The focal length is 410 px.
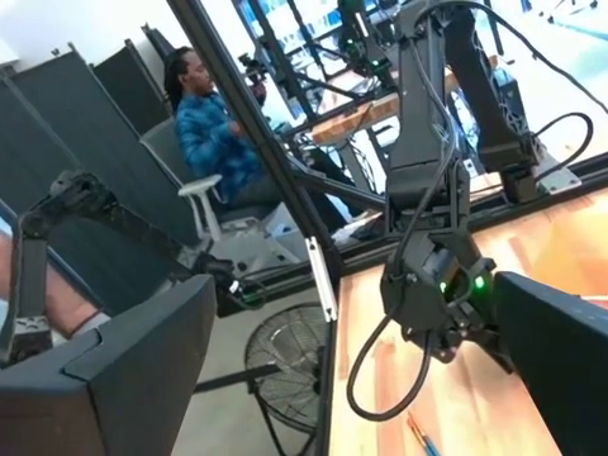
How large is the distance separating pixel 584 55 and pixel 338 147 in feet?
8.680

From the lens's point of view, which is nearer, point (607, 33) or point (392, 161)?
point (392, 161)

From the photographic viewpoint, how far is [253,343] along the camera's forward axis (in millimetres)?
1345

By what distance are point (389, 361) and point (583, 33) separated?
4182 millimetres

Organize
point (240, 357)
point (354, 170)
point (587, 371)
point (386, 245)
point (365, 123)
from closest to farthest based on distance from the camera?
point (587, 371)
point (386, 245)
point (365, 123)
point (354, 170)
point (240, 357)

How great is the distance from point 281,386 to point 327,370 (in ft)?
3.028

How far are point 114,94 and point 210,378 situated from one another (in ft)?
8.287

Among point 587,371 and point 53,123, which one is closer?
point 587,371

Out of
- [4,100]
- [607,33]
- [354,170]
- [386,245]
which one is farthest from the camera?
[607,33]

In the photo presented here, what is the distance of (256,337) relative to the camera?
132.6 centimetres

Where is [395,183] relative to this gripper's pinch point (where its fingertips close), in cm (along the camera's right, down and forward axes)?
(7.6, -6.3, 30.2)

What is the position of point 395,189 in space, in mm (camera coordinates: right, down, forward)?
(92, -39, 409)

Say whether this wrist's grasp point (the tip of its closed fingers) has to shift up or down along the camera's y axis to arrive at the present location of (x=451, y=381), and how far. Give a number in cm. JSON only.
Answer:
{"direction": "down", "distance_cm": 17.3}

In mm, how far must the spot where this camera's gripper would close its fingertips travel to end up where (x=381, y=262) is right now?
677

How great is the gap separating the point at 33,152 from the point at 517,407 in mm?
2910

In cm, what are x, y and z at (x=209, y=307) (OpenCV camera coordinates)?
(-2.3, 2.0, 10.5)

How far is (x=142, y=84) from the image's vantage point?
141.96 inches

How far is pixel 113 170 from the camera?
3.080 metres

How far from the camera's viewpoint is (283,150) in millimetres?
698

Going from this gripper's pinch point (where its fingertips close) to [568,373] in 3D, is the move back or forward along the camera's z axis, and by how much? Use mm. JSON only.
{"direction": "back", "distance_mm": 30}

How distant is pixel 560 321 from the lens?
0.080 meters

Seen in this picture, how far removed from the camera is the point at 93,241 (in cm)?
280.2

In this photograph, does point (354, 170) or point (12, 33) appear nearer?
point (354, 170)

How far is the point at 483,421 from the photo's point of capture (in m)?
0.446

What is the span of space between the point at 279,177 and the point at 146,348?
639 millimetres

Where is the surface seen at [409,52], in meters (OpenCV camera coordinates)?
(0.114, -0.188, 0.436)

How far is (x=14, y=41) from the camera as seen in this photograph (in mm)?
3291
